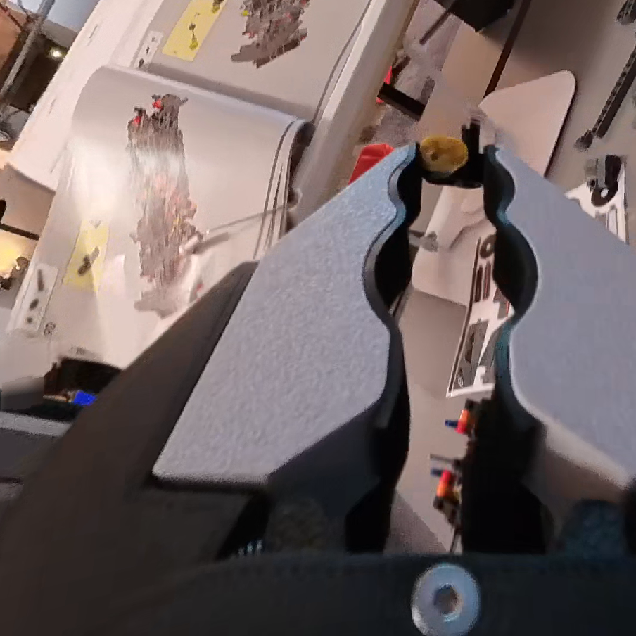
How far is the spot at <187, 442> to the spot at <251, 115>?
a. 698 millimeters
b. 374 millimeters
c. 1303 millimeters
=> b. 374 millimeters
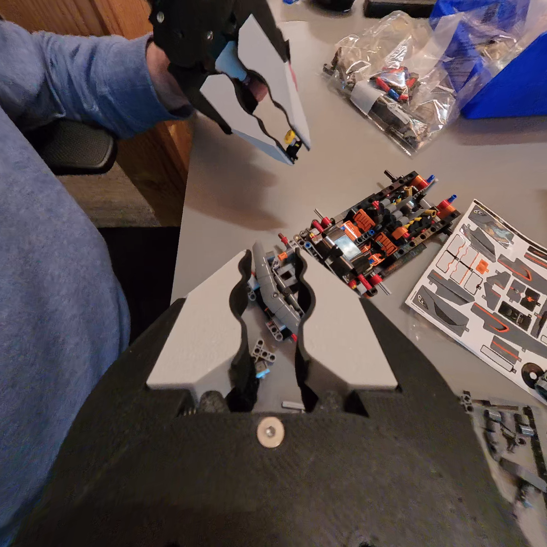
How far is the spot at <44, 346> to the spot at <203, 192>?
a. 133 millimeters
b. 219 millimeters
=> b. 219 millimeters
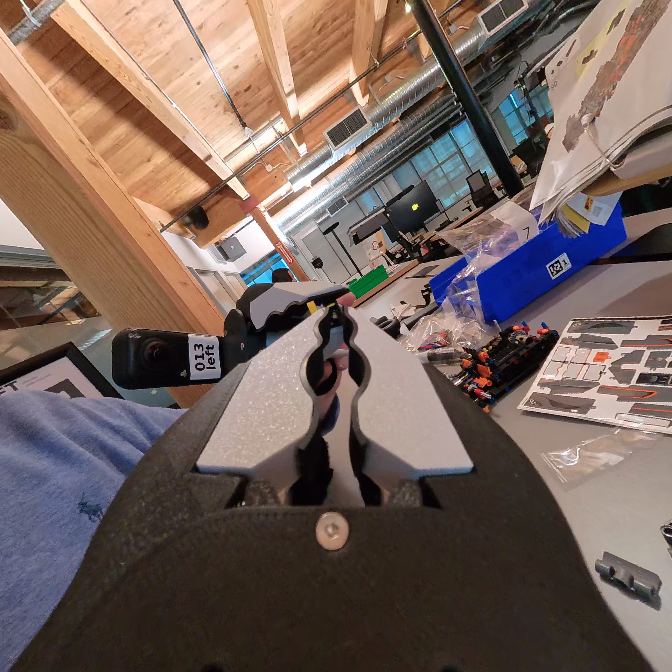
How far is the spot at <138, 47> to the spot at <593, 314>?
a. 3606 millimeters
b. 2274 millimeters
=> a. 3606 millimeters
